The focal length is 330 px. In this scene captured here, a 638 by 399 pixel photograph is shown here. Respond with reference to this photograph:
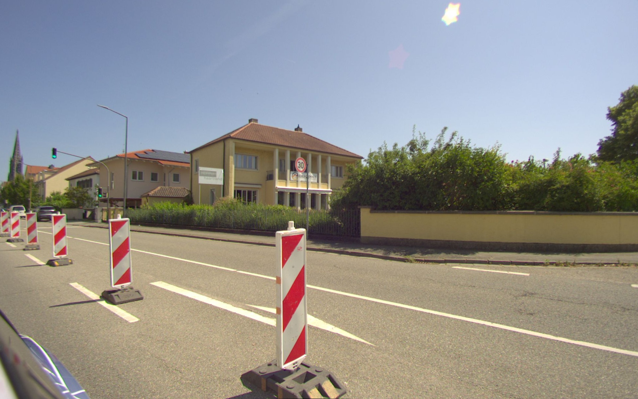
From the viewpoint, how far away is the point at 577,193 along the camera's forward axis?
9787 mm

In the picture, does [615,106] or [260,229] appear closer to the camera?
[260,229]

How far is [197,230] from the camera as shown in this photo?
19682 mm

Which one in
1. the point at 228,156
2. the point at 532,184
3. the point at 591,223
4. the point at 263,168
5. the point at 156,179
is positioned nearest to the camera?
the point at 591,223

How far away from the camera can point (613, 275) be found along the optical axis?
21.7 feet

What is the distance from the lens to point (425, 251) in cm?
974

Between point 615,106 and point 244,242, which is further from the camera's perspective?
point 615,106

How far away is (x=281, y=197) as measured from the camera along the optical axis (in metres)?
34.9

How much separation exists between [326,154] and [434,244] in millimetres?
22821

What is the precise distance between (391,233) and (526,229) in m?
3.94

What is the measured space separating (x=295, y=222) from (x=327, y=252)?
14.8 feet

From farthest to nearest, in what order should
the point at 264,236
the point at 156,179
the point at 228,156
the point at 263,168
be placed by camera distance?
the point at 156,179, the point at 263,168, the point at 228,156, the point at 264,236

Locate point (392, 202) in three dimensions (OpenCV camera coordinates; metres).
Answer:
(2.76, 0.14, 11.59)

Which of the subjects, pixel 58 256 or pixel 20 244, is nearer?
pixel 58 256

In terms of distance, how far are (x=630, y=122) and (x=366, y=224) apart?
27860mm

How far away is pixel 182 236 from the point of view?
16.7 m

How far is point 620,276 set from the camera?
648 cm

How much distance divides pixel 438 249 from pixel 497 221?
186cm

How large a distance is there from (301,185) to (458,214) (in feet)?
69.8

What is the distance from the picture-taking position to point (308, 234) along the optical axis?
14115 mm

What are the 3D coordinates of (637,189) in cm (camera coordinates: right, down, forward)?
(986, -26, 1011)

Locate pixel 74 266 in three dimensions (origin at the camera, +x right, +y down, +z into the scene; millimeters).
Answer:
(-5988, 1657, 8283)

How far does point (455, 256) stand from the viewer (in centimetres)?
893
